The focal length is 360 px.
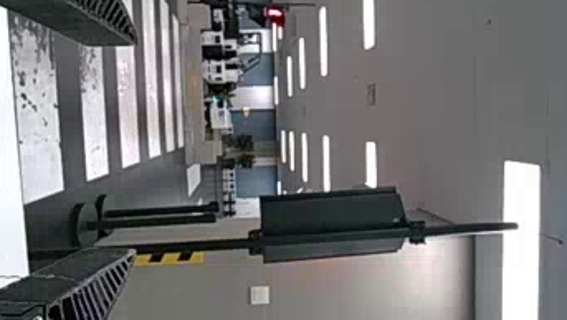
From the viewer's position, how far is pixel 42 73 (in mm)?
1844

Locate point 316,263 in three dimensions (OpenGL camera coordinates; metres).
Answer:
(0.216, -0.686, -2.418)

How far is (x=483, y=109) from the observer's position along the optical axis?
7.941ft

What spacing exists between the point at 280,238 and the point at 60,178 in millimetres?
1341

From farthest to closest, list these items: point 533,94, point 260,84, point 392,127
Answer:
1. point 260,84
2. point 392,127
3. point 533,94

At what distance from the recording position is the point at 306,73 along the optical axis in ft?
26.120

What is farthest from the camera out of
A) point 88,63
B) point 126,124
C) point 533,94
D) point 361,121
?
point 361,121

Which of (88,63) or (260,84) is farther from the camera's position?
(260,84)

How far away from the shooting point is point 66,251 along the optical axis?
5.256ft

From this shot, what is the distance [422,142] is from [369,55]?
1.573 meters

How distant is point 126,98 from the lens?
320.5 centimetres

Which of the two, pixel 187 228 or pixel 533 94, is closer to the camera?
pixel 533 94

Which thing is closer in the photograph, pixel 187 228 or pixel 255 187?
pixel 187 228

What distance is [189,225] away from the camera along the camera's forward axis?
2546 millimetres

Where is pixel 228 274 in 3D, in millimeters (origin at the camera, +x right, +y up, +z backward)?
(-359, -750, -2352)

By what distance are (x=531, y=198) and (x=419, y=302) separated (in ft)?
3.277

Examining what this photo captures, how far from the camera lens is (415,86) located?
3.286m

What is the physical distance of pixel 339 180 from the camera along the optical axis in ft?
19.354

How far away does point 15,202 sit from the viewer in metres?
0.503

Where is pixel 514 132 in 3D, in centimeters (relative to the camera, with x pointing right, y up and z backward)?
(135.9, 16.3, -215.1)

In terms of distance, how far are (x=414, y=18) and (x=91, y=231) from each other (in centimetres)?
315.0

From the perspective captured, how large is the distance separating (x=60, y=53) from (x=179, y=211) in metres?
1.309

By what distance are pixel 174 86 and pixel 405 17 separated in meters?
3.521
